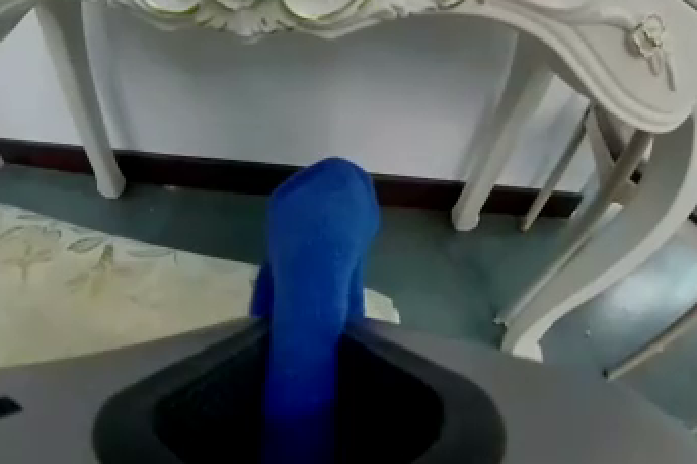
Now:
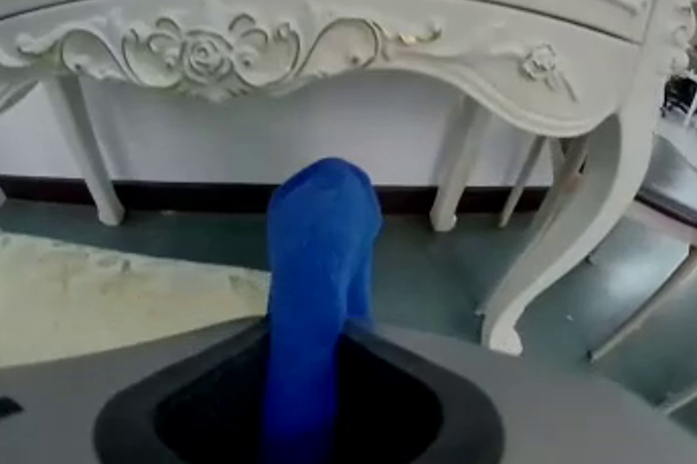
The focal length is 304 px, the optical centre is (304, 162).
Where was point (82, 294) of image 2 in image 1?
[44, 287]
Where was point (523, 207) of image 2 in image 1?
[549, 212]
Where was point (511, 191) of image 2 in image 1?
[538, 194]
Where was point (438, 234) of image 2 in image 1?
[459, 233]
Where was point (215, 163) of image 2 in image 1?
[227, 138]
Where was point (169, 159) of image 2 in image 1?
[176, 130]
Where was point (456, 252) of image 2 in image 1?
[477, 254]
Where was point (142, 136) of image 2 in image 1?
[151, 100]
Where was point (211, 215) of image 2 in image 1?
[218, 194]
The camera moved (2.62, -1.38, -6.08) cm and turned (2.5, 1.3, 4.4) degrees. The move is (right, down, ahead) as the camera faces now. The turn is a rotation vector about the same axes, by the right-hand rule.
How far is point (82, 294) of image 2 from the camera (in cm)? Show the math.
Match in image 1: (44, 287)
Lens distortion: too large to triangulate
Depth by eye ≈ 17.5 cm
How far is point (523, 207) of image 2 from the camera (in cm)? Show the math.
Match in image 1: (549, 212)
Lens distortion: too large to triangulate
Depth by eye ≈ 84.6 cm
